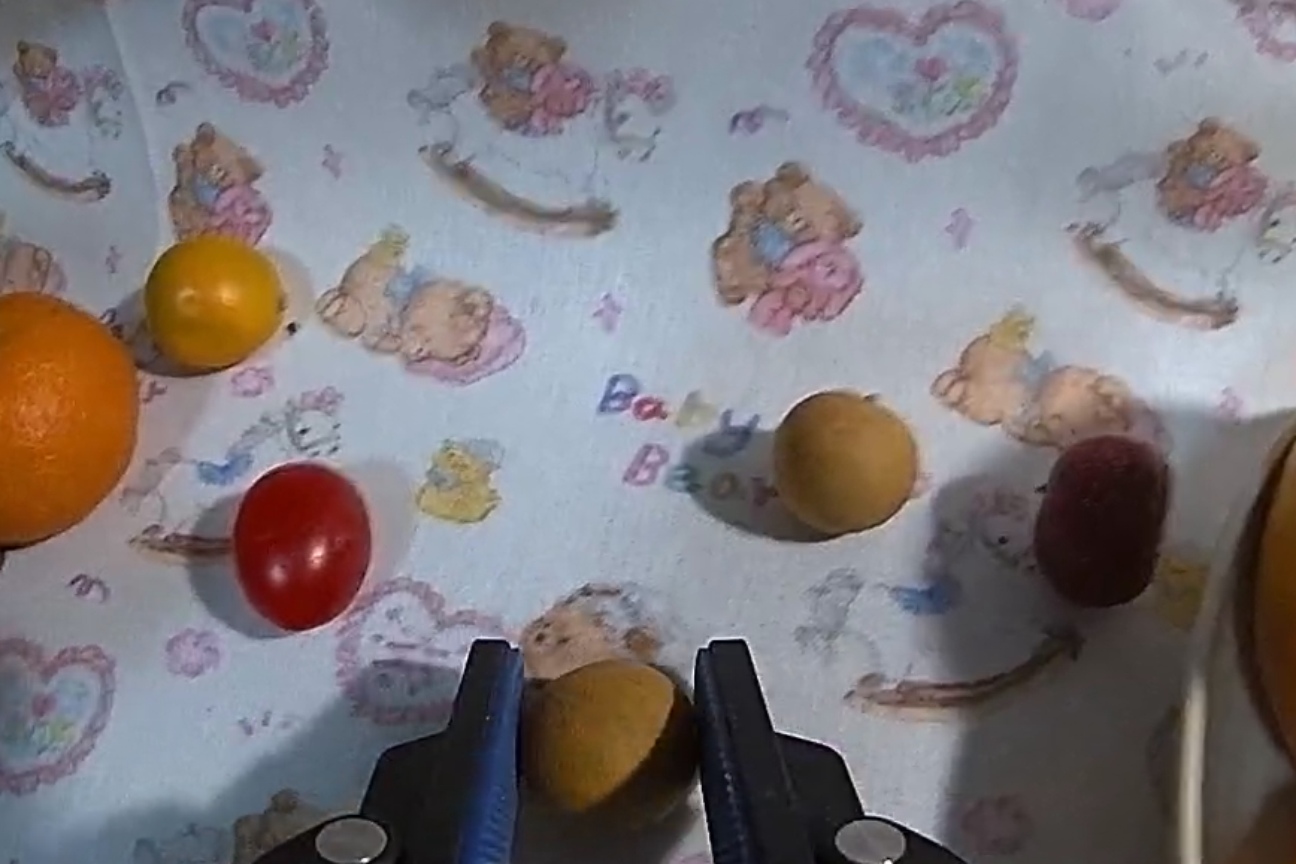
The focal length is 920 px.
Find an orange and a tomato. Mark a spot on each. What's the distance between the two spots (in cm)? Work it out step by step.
Orange: at (23, 403), depth ≈ 14.0 cm
Tomato: at (305, 539), depth ≈ 13.7 cm
Gap in the image plane ≈ 6.1 cm
Depth gap = 14.0 − 13.7 = 0.3 cm
Distance = √(gap in the image plane² + depth gap²) = √(6.1² + 0.3²) = 6.1 cm
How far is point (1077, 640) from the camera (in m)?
0.133
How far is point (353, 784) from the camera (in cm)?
12.8
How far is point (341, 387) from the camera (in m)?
0.183
